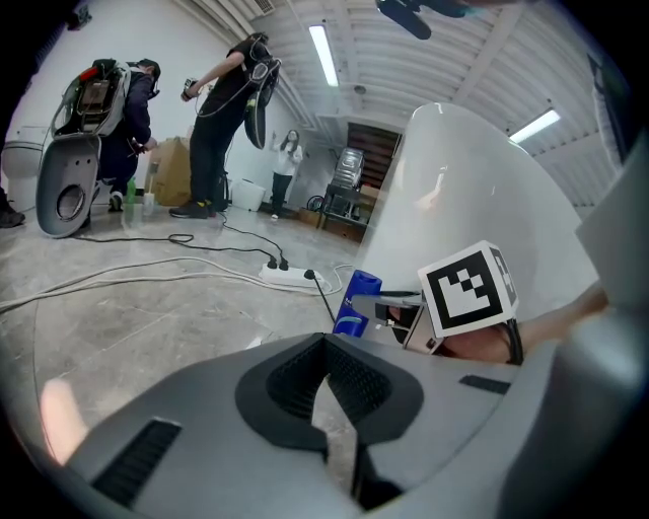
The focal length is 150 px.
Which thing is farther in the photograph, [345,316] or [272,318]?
[272,318]

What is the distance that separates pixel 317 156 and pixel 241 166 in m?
3.23

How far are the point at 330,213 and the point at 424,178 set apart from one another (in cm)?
268.6

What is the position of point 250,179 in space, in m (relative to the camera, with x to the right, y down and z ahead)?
(-1.513, -1.665, 2.844)

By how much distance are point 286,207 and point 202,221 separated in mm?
2695

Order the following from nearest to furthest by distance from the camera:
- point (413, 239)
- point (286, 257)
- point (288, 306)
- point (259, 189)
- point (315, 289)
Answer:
point (413, 239) < point (288, 306) < point (315, 289) < point (286, 257) < point (259, 189)

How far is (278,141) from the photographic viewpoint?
3014mm

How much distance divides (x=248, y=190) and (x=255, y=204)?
275 millimetres

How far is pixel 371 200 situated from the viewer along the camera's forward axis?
8.350ft

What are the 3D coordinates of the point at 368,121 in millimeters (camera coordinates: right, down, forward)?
(1009, -3065, 2650)

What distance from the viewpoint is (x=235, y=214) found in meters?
1.60

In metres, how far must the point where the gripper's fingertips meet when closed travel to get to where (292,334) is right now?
0.23

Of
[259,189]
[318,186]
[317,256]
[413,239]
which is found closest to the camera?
[413,239]

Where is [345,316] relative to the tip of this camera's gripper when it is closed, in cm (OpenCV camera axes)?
(2.9, 4.4, 13.8)

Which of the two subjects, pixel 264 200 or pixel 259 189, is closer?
pixel 259 189

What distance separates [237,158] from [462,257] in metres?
3.30

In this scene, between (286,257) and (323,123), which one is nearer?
(286,257)

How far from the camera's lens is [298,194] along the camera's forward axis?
505.8 cm

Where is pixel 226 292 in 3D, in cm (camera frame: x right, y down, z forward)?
(-24.4, 8.5, 34.7)

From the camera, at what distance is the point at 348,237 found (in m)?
3.17

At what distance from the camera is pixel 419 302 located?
0.422 feet

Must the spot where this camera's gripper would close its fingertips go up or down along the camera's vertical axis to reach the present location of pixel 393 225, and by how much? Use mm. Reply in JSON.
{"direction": "up", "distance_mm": 122}

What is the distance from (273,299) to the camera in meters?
0.39

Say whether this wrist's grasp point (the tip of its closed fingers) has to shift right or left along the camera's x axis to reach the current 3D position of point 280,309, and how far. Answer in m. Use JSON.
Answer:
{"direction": "left", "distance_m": 0.115}

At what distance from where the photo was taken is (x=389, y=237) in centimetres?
30.4

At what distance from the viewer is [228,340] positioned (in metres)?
0.23

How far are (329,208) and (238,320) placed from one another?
10.600 feet
